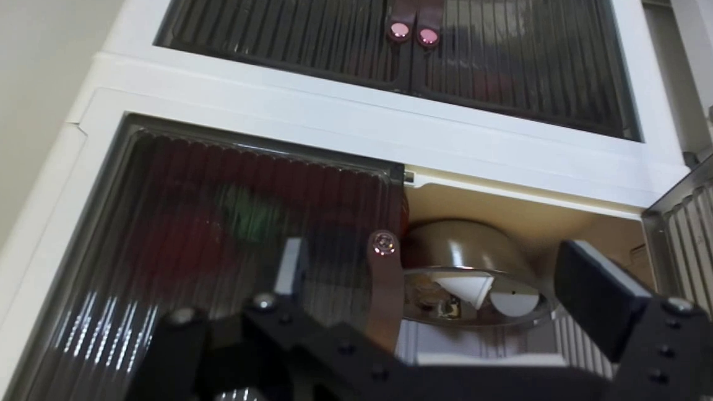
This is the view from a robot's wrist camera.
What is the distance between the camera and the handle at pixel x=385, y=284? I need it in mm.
274 millimeters
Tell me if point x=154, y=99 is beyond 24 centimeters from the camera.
Yes
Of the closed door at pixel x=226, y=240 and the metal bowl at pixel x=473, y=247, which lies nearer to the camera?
The closed door
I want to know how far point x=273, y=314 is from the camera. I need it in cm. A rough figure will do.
11 centimeters
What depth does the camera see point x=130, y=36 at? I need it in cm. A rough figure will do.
33 centimeters
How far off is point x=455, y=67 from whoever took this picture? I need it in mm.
376 millimeters
